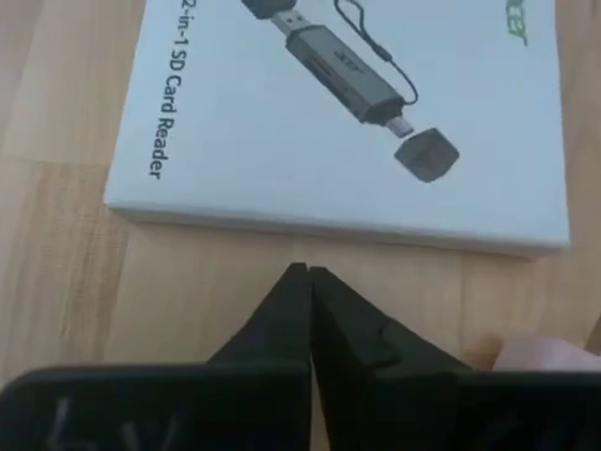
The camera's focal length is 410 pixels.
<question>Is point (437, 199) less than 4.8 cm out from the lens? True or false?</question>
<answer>false</answer>
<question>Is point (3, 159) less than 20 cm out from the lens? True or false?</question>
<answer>true</answer>
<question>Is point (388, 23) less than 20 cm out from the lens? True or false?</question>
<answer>true</answer>
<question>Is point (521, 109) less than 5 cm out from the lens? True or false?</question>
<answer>false</answer>
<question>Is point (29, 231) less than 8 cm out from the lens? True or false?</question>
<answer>false</answer>
